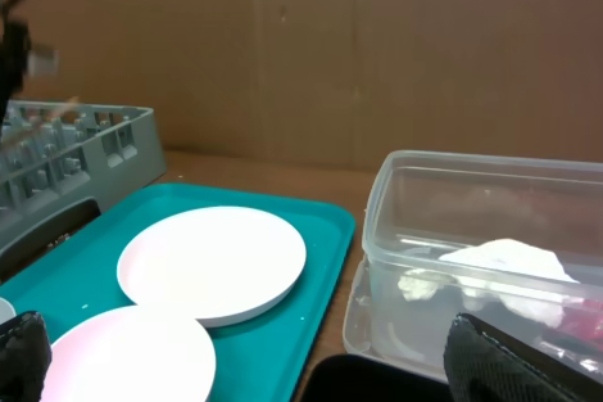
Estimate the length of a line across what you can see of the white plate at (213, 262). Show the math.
Physical size ≈ 17.9 cm
Edges: (120, 285), (304, 248)
Size in pixels = √((304 − 120)² + (285 − 248)²) = 188 px
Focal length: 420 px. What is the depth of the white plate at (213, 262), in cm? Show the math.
Distance from the camera = focal length × physical size ÷ size in pixels = 420 × 17.9 ÷ 188 = 40.0 cm
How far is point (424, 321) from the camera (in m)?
0.279
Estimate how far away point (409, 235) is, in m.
0.440
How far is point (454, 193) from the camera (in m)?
0.402
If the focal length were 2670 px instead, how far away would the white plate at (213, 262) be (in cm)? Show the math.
Distance from the camera = focal length × physical size ÷ size in pixels = 2670 × 17.9 ÷ 188 = 254.2 cm
